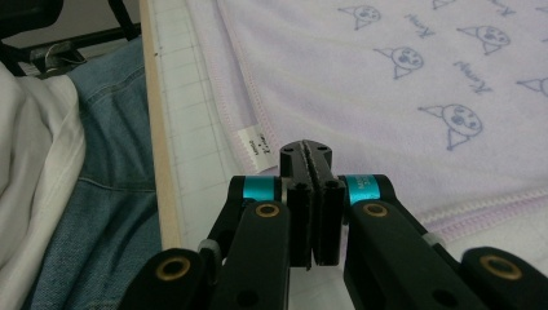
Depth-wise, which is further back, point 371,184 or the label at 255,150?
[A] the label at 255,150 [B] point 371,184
A
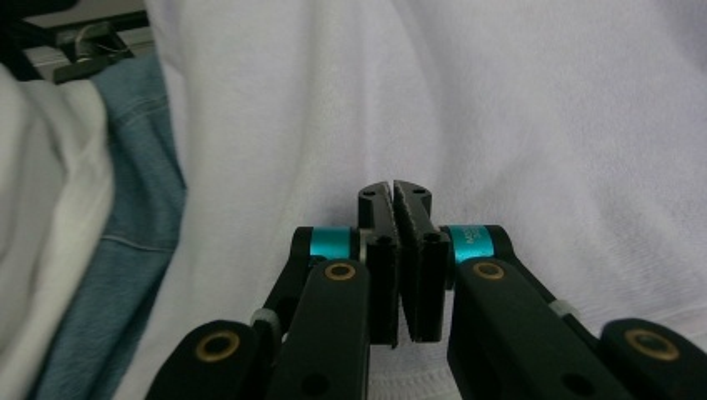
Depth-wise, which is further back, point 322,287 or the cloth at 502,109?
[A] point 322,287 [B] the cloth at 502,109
B
